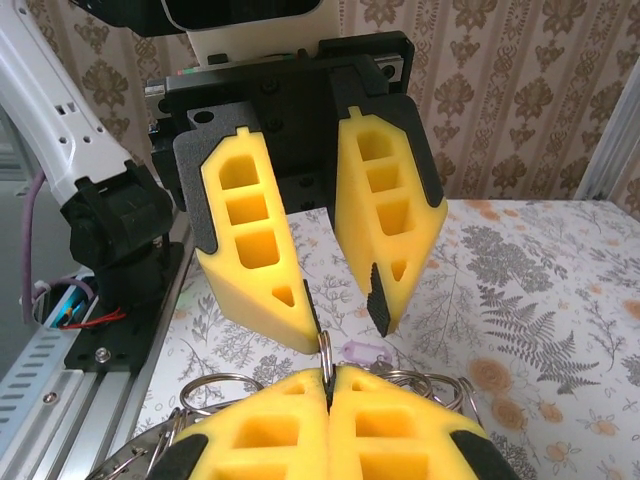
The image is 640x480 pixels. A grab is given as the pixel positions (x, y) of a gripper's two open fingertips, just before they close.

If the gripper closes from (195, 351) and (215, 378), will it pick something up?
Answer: No

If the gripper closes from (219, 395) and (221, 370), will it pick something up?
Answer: Yes

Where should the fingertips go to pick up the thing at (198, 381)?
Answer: [[220, 396], [222, 369]]

